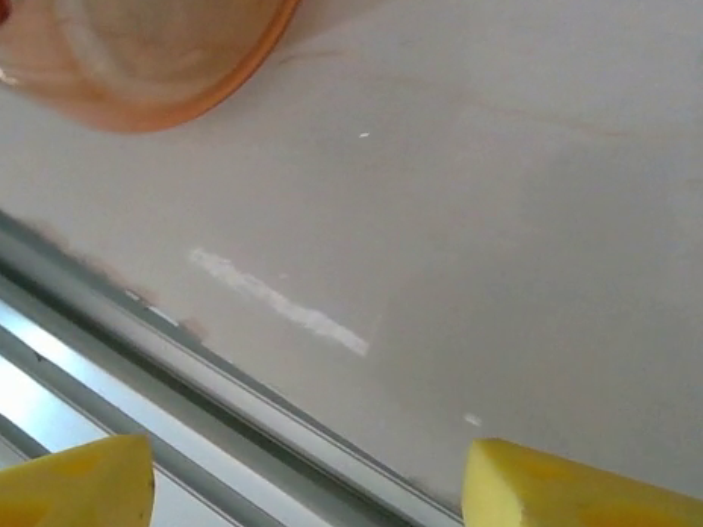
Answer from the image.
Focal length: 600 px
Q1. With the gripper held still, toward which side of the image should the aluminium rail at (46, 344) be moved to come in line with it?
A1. right

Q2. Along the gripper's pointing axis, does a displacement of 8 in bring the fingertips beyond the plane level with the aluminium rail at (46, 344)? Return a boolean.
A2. true

